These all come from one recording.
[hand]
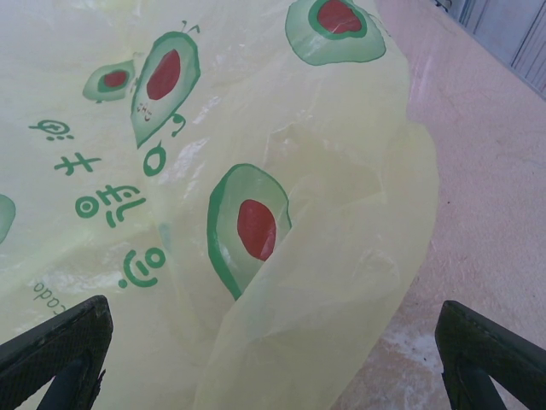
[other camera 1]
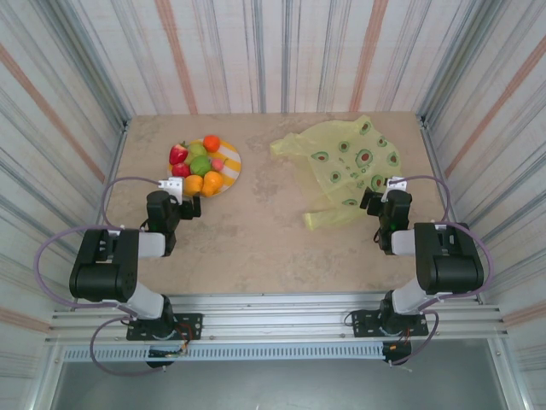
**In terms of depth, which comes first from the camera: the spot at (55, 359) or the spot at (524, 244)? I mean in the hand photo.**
the spot at (55, 359)

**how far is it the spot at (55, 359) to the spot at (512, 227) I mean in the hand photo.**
203 mm

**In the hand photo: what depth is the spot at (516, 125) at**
223 mm

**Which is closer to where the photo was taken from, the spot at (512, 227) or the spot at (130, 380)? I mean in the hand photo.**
the spot at (130, 380)

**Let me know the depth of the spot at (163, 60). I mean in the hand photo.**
174 mm

